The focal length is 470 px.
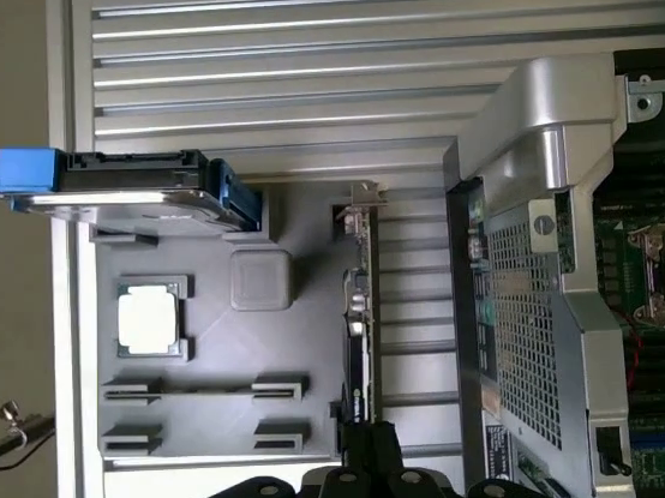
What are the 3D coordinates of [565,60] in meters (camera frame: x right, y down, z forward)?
(0.100, -0.080, 0.202)

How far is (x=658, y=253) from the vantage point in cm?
34.3

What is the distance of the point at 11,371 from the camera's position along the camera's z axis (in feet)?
4.266

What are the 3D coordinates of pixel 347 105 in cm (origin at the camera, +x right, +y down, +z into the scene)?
(1.2, -11.4, 37.8)

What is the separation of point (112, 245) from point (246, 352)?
0.438 ft

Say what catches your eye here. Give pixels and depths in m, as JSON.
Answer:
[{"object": "blue caddy", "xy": [129, 189], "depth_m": 0.219}, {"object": "CPU chip", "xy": [148, 324], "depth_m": 0.347}, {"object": "gpu", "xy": [358, 315], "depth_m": 0.291}]

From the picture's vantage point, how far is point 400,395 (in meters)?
0.361

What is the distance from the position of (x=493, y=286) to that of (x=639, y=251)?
0.420 ft

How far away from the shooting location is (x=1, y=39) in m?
1.363

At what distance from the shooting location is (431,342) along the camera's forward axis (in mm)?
363

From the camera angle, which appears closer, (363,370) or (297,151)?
(363,370)

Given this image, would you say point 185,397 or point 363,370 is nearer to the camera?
point 363,370

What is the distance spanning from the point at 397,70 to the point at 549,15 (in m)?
0.130

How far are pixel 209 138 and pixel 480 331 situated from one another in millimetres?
256

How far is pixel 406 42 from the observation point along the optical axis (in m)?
0.380

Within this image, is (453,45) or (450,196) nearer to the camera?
(450,196)

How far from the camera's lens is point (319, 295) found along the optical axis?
0.364m

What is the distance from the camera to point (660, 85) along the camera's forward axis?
20.2cm
